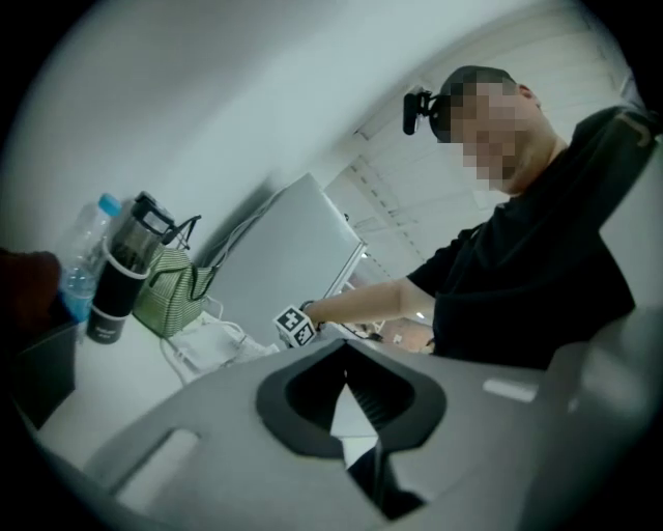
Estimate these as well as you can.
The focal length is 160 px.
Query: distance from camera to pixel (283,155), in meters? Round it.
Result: ~0.60 m.
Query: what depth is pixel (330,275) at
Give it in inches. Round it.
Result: ~32 in.
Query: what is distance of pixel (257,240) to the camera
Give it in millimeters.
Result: ~580 mm.
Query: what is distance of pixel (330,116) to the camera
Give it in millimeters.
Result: ~618 mm.
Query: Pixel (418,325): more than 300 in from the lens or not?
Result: Nope.
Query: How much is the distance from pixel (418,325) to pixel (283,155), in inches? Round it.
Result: ~236 in.
